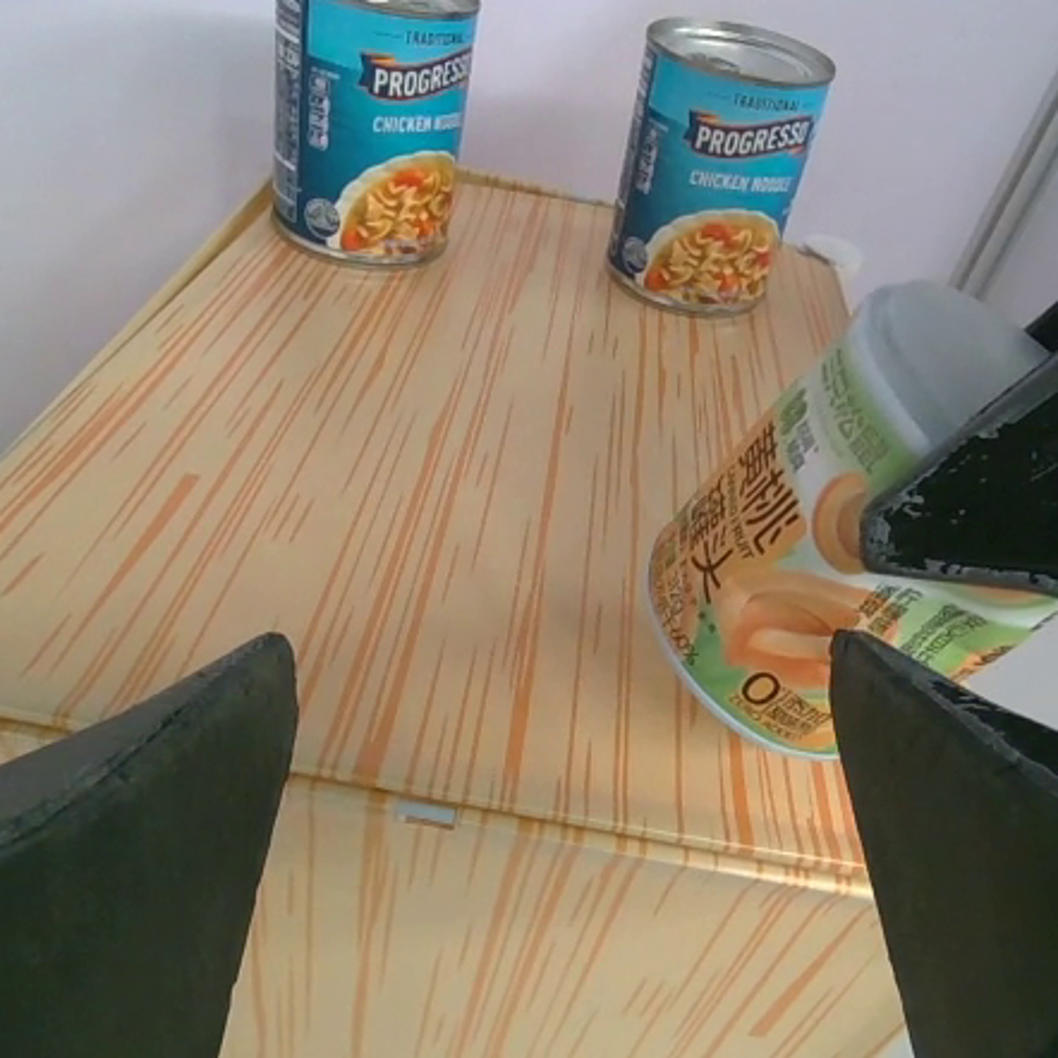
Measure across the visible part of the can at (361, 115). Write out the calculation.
Physical size ≈ 8.1 cm
Endpoints: (277, 114), (464, 117)
Apparent size = √((464 − 277)² + (117 − 114)²) = 187 px
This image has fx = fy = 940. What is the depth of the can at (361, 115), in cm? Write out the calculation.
Depth = focal length × physical size ÷ apparent size = 940 × 8.1 ÷ 187 = 40.7 cm
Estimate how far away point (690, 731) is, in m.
0.252
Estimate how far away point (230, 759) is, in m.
0.120
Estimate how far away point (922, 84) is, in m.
0.752
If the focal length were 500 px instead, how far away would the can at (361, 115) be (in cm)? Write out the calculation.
Depth = focal length × physical size ÷ apparent size = 500 × 8.1 ÷ 187 = 21.7 cm
